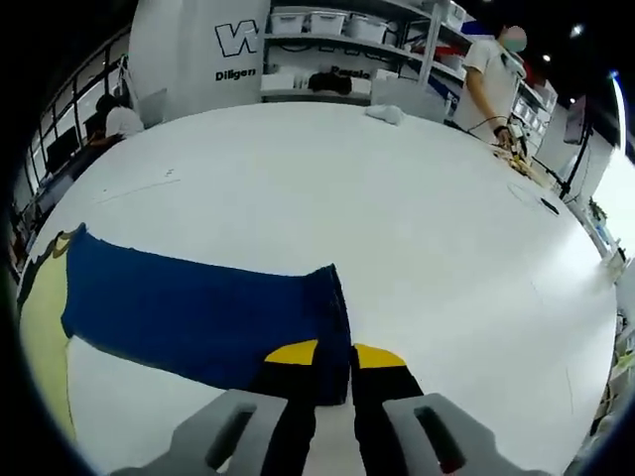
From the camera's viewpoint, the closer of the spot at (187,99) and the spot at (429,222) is the spot at (429,222).
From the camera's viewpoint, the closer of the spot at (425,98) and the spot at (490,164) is the spot at (490,164).
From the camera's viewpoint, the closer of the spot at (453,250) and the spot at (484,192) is the spot at (453,250).
